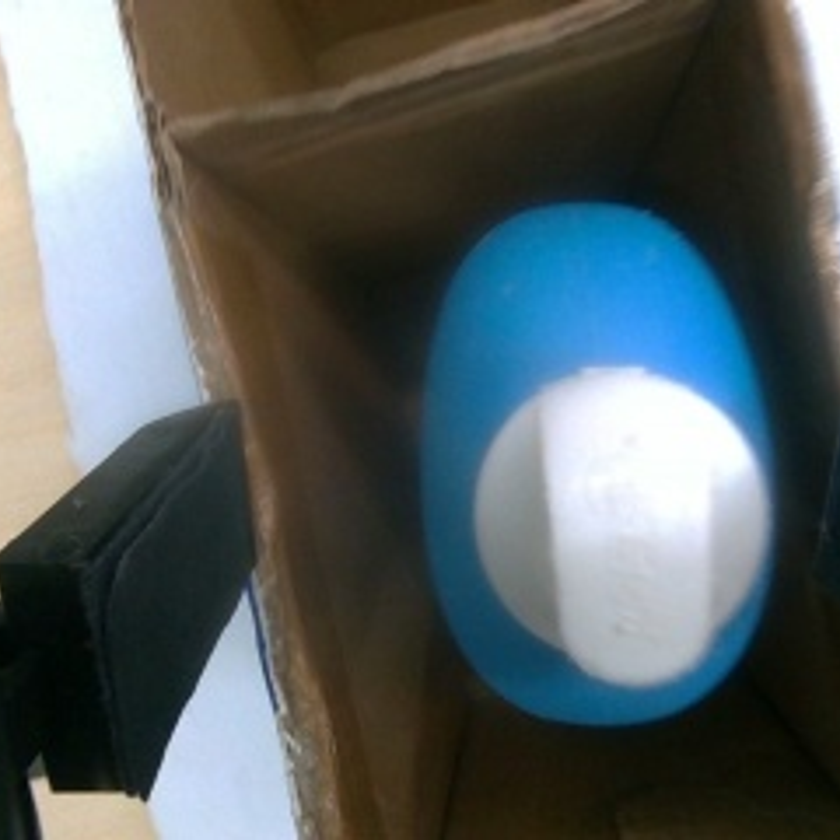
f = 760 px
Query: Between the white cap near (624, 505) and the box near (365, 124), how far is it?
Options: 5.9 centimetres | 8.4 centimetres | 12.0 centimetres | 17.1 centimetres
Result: 8.4 centimetres
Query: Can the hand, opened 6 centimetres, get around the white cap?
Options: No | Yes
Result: Yes
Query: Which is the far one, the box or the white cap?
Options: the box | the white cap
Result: the box
